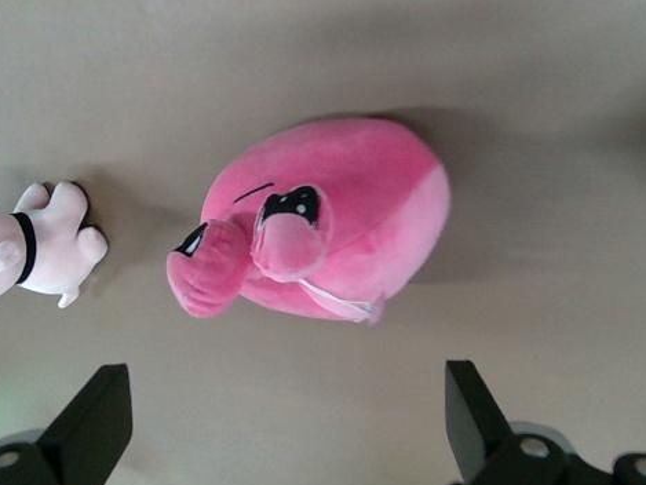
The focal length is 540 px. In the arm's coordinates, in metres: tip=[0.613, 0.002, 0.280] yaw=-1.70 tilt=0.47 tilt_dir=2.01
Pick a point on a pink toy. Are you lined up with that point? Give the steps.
Pink toy: pixel (323, 219)
Where the gripper would land: (452, 131)
Error right in the image ≈ -0.039 m
Error up in the image ≈ -0.007 m
Image right, in the arm's axes = (cos(yaw), sin(yaw)) = (cos(-1.70), sin(-1.70)) = (-0.129, -0.992)
Image up, in the arm's axes = (-sin(yaw), cos(yaw)) = (0.992, -0.129)
Move = error right × image right + error up × image up = -0.039 × (-0.129, -0.992) + (-0.007) × (0.992, -0.129) = (-0.002, 0.040) m
Goal = tip + move = (0.613, 0.002) + (-0.002, 0.040) = (0.611, 0.042) m
Length of the move = √((-0.002)² + 0.040²) = 0.040 m
Lined up (within 0.02 m)? 0.040 ≥ 0.02, so no
